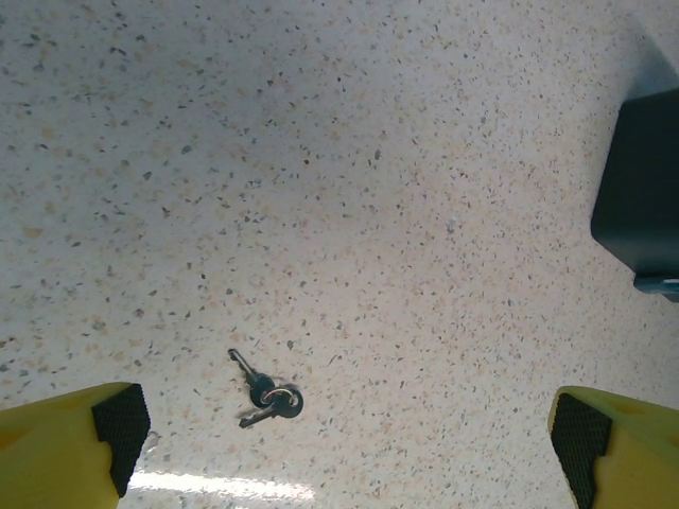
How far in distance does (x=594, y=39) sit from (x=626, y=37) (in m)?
0.048

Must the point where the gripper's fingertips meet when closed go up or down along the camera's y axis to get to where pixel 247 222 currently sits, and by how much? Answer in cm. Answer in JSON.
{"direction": "up", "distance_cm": 4.8}

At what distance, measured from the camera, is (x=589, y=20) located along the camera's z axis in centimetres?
30.8

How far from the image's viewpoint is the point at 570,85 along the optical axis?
0.298 m

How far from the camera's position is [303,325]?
0.643 ft

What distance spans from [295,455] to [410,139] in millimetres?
172

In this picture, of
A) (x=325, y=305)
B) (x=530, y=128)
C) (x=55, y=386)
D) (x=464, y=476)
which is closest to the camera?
(x=55, y=386)

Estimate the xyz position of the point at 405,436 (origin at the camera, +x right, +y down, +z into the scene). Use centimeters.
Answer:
(3.7, 10.2, 22.9)

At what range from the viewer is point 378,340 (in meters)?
0.218

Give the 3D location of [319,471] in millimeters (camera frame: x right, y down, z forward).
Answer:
(-10, 107, 202)

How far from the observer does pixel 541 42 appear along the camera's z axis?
280 mm

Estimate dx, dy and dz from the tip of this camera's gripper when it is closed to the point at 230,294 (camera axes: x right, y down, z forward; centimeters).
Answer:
(-4.8, -1.7, 8.5)

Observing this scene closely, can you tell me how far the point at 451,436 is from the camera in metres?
0.247

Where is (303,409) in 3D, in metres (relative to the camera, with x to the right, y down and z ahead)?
(-0.017, 0.075, 0.197)

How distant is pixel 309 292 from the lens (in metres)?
0.197

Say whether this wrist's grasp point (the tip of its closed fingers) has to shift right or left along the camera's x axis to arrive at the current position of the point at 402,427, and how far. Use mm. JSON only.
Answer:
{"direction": "right", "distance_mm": 34}

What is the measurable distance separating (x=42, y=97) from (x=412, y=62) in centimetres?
17.2

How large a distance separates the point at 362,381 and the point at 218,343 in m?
0.079

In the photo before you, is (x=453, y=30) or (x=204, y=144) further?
(x=453, y=30)

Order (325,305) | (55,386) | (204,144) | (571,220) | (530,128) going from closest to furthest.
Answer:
(55,386)
(204,144)
(325,305)
(530,128)
(571,220)

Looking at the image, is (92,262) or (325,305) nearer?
(92,262)

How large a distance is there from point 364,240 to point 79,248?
12.5 cm

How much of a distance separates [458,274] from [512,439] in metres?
0.126

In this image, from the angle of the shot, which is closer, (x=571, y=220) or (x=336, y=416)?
(x=336, y=416)

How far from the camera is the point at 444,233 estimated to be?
24.0 cm

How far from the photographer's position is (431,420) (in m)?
0.239

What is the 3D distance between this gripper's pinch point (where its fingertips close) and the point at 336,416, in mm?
123
